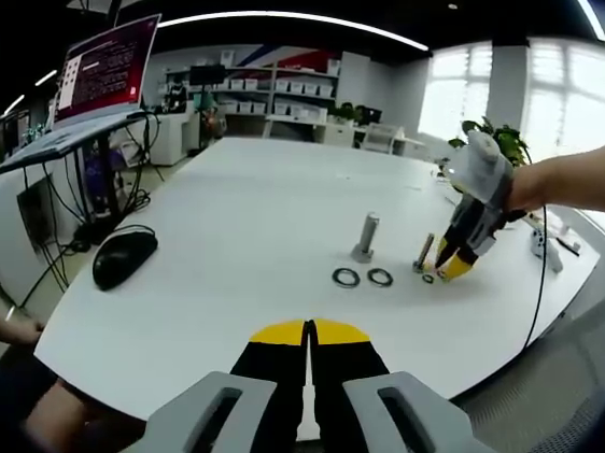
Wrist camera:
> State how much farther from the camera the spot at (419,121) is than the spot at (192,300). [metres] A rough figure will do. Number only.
3.2
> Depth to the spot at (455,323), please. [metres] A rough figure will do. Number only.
0.2
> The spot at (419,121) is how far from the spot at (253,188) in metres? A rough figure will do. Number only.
4.1
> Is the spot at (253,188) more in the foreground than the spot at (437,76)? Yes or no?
Yes
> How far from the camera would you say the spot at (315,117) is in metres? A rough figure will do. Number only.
3.1
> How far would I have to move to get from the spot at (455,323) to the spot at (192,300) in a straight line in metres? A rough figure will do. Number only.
0.3
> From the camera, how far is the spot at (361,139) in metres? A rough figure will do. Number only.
3.0
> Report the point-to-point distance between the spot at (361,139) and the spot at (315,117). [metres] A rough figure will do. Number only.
0.8
